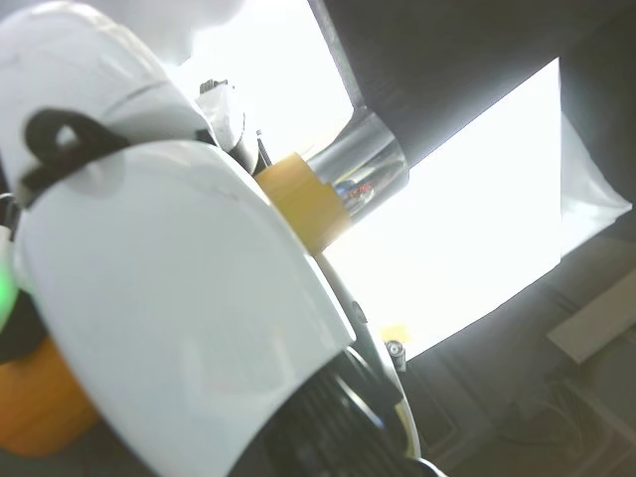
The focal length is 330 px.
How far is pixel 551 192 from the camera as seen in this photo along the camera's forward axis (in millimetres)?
537

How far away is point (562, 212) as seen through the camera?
1.908 ft

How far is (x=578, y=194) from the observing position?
0.554 metres

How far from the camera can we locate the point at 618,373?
160.1 centimetres

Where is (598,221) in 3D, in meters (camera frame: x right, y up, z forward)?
(0.491, 0.085, 0.586)

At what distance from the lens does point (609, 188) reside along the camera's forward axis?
54.4cm

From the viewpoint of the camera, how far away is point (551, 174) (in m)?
0.513

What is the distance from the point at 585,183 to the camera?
1.774ft

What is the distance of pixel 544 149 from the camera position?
0.480m

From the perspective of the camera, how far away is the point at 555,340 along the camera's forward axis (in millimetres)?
1727
